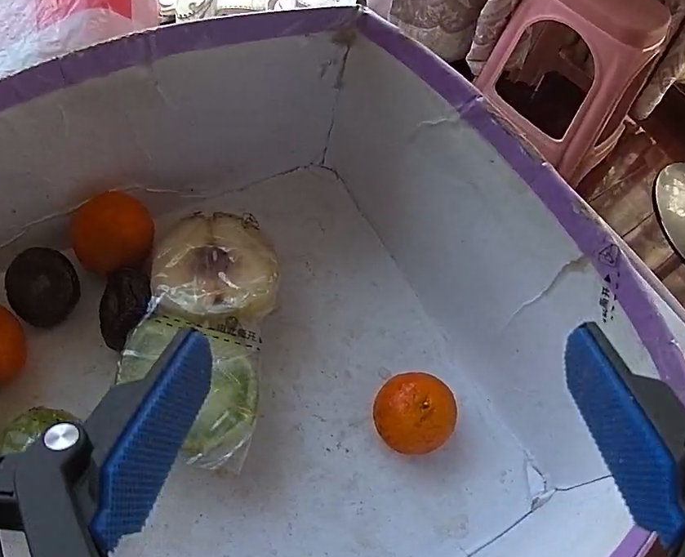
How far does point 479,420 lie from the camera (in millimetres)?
243

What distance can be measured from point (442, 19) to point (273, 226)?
90.6 cm

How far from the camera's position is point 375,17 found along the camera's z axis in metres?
0.21

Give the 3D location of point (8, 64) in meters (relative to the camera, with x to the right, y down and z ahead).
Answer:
(-0.148, -0.084, 0.168)

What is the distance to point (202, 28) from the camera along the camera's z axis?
0.19 meters

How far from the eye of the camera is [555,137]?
113.3cm

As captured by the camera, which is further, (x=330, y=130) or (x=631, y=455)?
(x=330, y=130)

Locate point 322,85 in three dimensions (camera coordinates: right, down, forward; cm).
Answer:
(-1.2, -10.0, 24.8)

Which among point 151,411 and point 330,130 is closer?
point 151,411

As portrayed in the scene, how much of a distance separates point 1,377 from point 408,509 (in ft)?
0.66

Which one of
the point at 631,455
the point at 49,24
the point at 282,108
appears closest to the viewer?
the point at 631,455

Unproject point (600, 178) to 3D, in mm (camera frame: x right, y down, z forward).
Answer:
(694, -254, 1210)

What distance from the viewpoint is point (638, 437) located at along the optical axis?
0.07m

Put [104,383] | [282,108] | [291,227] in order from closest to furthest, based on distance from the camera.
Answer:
1. [104,383]
2. [282,108]
3. [291,227]

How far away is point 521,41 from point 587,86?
1.365ft

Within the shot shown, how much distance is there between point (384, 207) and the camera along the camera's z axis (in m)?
0.27

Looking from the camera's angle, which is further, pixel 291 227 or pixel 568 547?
pixel 291 227

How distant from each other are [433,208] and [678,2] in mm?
1219

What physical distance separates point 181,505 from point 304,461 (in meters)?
0.06

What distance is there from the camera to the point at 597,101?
2.790 ft

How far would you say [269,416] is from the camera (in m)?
0.23

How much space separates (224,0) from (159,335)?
999mm

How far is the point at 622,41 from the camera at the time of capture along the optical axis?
748 millimetres
